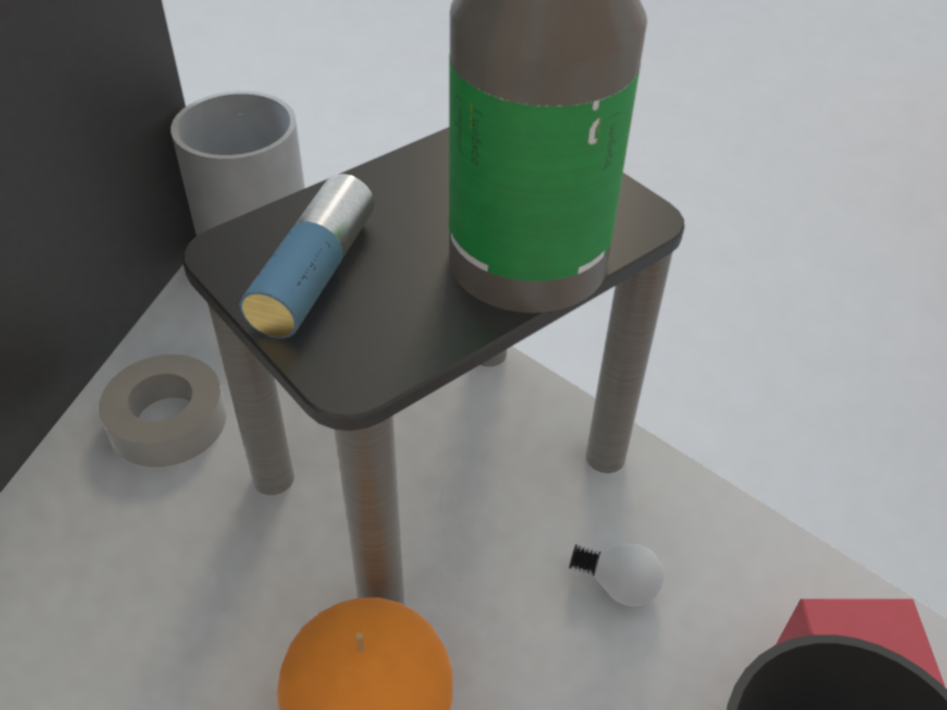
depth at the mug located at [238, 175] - 50.6 cm
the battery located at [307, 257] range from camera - 32.2 cm
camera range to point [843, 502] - 132.4 cm
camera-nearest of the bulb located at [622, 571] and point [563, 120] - point [563, 120]
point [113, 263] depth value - 50.2 cm
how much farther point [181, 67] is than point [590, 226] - 179.6 cm
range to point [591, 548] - 44.0 cm
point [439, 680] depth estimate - 34.5 cm
